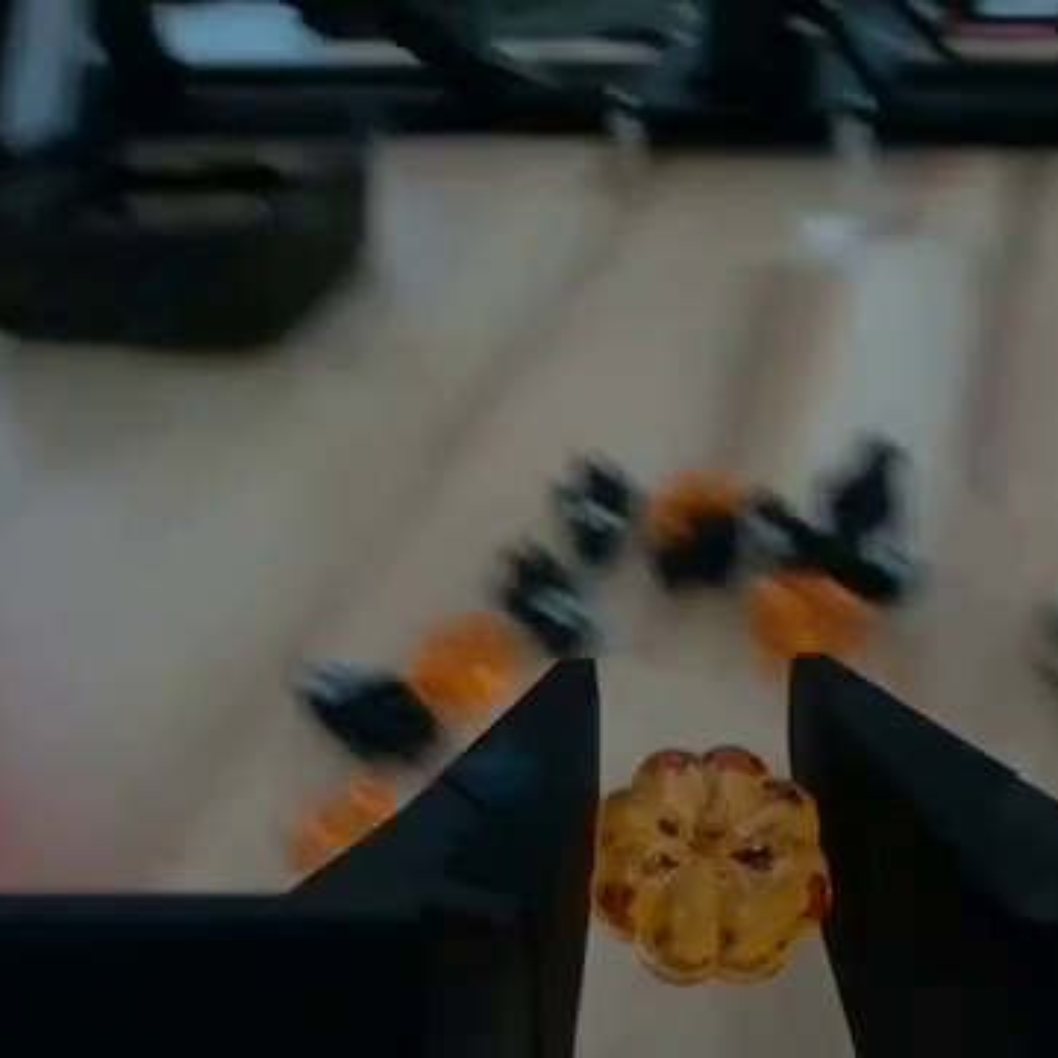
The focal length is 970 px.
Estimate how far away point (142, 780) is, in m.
0.20
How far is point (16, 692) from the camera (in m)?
0.23
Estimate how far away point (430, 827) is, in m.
0.07
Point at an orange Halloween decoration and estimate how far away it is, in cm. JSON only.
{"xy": [712, 886], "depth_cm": 8.7}
